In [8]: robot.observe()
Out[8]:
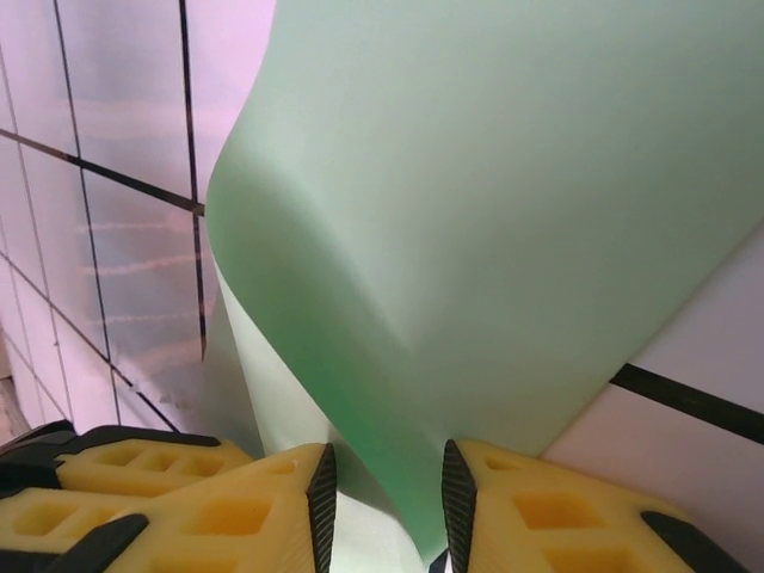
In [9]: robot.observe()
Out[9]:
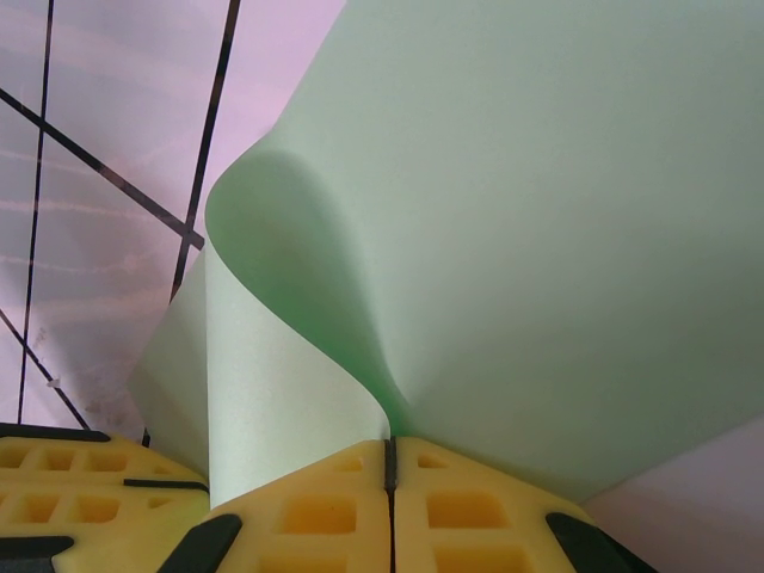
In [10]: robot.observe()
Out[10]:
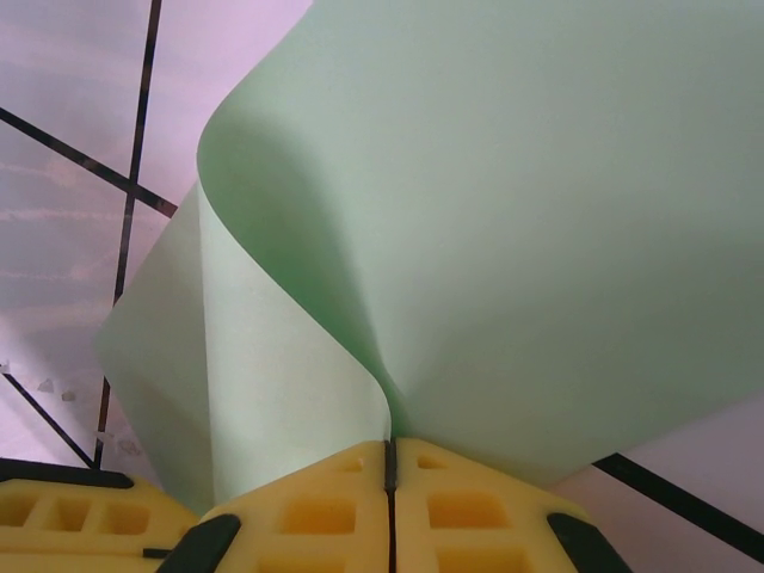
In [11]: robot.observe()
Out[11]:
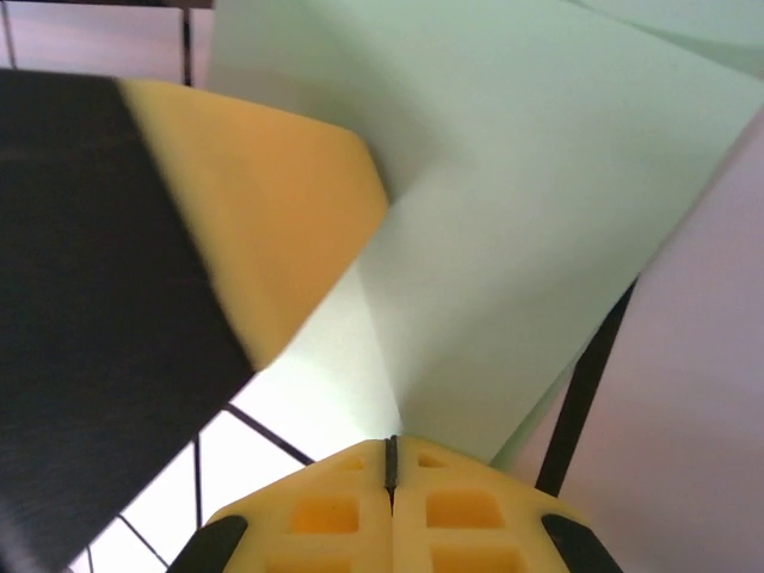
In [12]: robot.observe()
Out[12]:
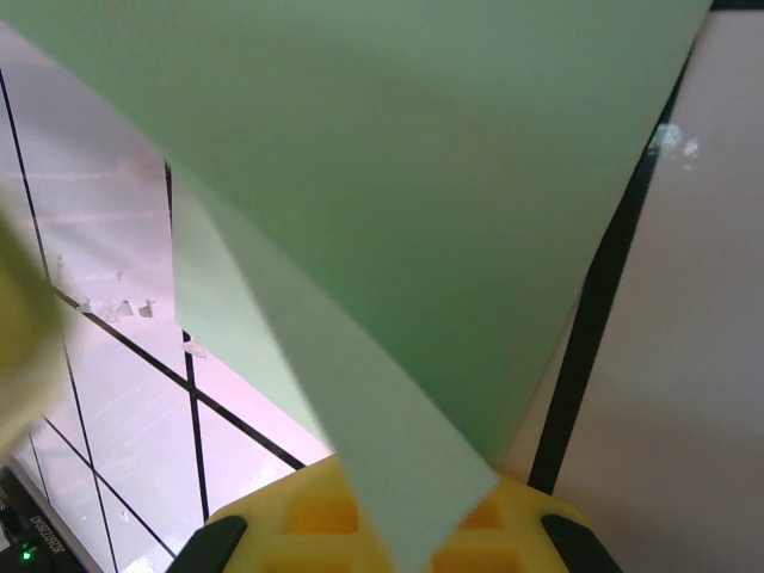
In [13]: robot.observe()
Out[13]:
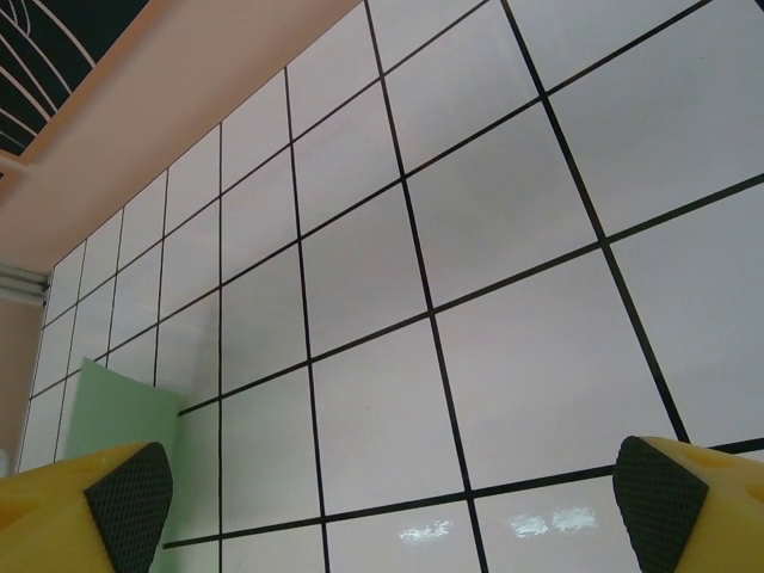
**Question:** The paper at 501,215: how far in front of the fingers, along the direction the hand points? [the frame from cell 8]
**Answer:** 0.2 inches

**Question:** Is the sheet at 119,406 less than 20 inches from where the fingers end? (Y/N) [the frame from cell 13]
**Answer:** Y

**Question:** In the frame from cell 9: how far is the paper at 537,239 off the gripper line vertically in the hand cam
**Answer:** up by 1.8 inches

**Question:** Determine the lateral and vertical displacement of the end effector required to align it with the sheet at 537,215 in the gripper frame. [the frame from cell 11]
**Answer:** right by 0.8 inches; up by 2.0 inches

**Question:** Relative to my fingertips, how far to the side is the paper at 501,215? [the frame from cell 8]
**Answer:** right by 0.7 inches

